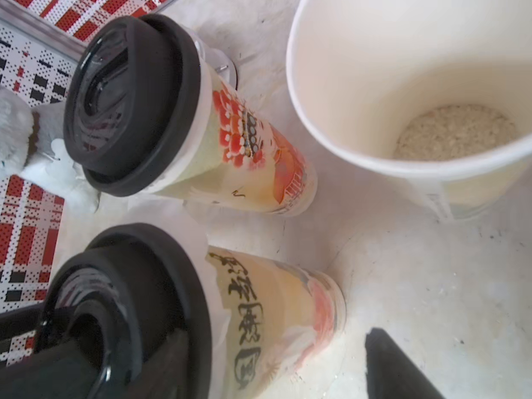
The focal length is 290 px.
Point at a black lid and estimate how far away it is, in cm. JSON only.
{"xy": [136, 79], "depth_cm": 11.4}
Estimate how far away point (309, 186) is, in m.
0.248
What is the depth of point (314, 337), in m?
0.168
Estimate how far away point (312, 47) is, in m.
0.106
